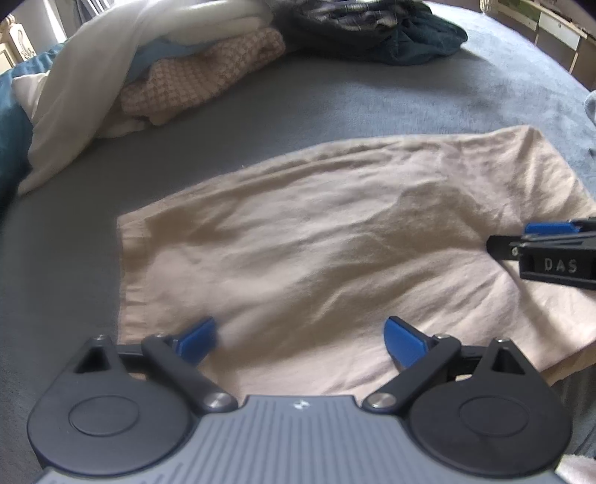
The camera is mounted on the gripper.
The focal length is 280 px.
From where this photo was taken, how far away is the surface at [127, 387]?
5.6 centimetres
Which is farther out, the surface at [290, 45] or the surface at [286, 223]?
The surface at [290, 45]
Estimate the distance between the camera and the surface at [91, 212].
23.2 centimetres
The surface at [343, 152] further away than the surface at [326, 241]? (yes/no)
Yes
